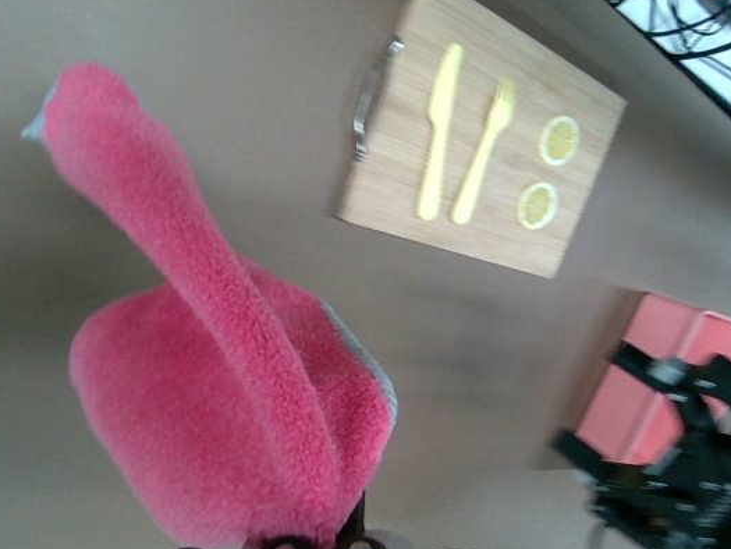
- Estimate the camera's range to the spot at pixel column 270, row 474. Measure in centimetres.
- about 13.1 centimetres
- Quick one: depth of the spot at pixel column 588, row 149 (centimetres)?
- about 64.3 centimetres
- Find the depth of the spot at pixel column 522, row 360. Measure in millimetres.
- about 719 millimetres
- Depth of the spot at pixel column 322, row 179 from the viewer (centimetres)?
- about 50.3 centimetres
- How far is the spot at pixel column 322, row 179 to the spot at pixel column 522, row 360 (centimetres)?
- about 38.8 centimetres
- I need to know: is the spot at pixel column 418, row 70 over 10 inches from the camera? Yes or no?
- yes
